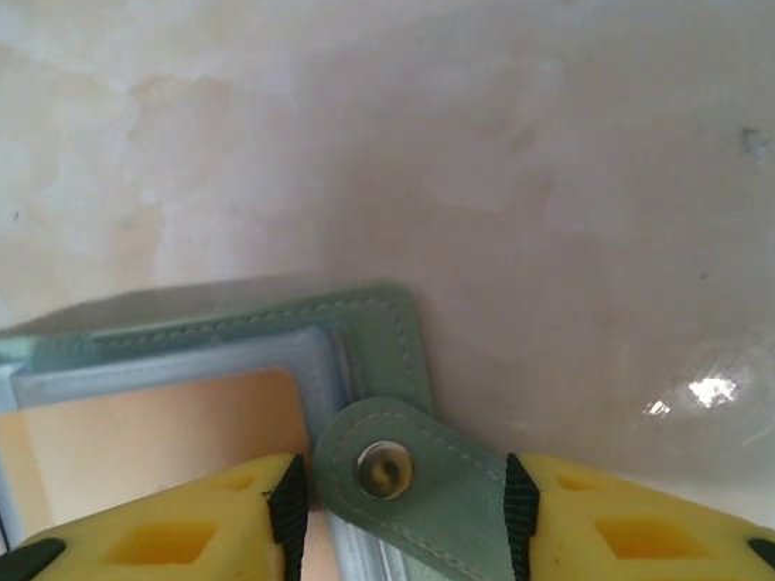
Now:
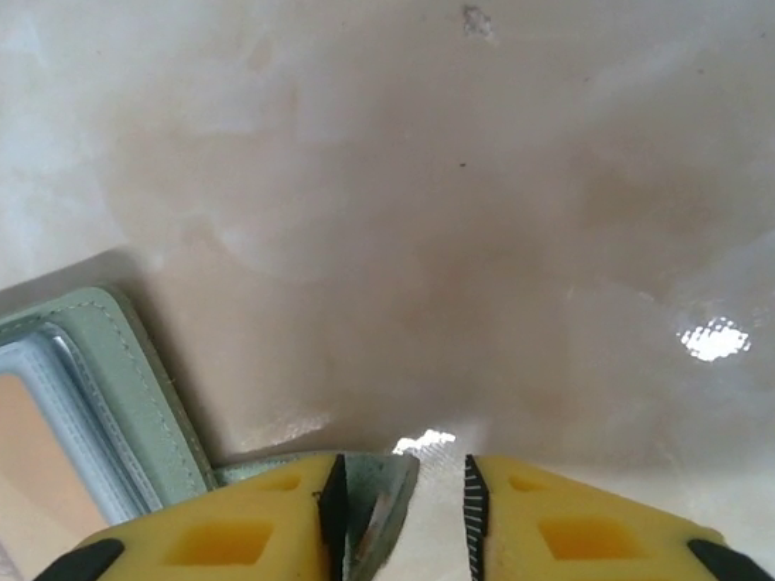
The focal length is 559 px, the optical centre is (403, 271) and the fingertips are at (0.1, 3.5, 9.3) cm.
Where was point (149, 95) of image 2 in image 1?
[394, 157]
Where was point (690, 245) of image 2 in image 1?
out of view
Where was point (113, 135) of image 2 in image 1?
[346, 189]
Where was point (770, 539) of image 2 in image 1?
out of view
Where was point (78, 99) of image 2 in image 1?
[318, 150]
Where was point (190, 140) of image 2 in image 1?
[427, 206]
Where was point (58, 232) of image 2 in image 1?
[261, 272]
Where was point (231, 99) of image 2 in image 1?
[480, 175]
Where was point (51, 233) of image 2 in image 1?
[253, 272]
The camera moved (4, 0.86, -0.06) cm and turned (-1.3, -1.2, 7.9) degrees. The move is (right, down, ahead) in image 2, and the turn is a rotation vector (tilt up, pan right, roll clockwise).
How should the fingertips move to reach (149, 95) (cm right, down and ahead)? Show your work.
Match in image 1: (394, 157)
Lens distortion: small
Corrected for the turn = (394, 157) rotated by (1.3, 1.2, -7.9) degrees = (389, 145)
Shift in x = 389 − 149 = 240 px
Pixels from centre = 389 − 403 = -14 px
Depth = (focal length × move right − pixels from centre × move ahead) ÷ shift = (559 × 4 − (-14) × (-0.06)) ÷ 240 = (2236 − 0.84) ÷ 240 = 2235.16 ÷ 240 = 9.3 cm
Right of the camera = (x − centre x) × depth ÷ focal length = (149 − 403) × 9.3 ÷ 559 = -4.2 cm
Down from the camera = (y − centre y) × depth ÷ focal length = (95 − 271) × 9.3 ÷ 559 = -2.9 cm
Offset = (right, down, depth) − fingertips = (-4.2, -2.9, 9.3) − (0.1, 3.5, 9.3) = (-4.3, -6.4, 0.0) cm
If I closed now, would that point be between the fingertips? no
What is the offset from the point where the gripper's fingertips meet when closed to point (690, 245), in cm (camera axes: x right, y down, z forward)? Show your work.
Match in image 1: out of view, so can't triangulate
Depth ≈ 8.5 cm
Right of the camera = (x − centre x) × depth ÷ focal length = (690 − 403) × 8.5 ÷ 559 = 4.4 cm
Down from the camera = (y − centre y) × depth ÷ focal length = (245 − 271) × 8.5 ÷ 559 = -0.4 cm
Offset = (right, down, depth) − fingertips = (4.4, -0.4, 8.5) − (0.1, 3.5, 9.3) = (4.3, -3.9, -0.8) cm
If I closed now, would that point be between the fingertips? no
